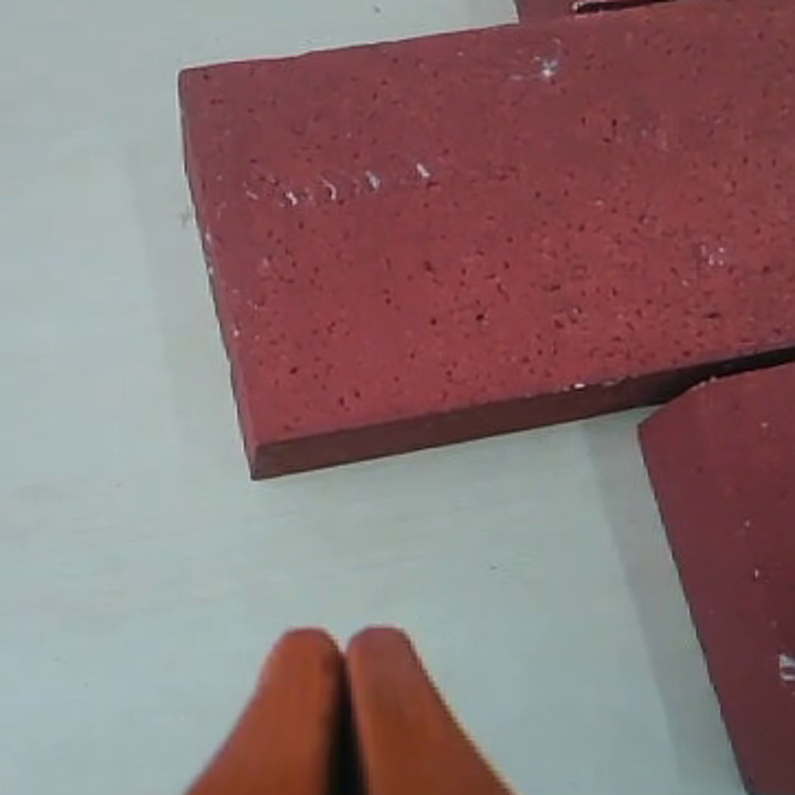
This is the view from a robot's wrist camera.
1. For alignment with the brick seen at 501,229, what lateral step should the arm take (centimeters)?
4.9 centimeters to the right.
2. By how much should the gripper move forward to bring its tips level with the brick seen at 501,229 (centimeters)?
Around 21.9 centimeters.
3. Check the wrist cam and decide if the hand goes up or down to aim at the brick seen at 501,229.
Up.
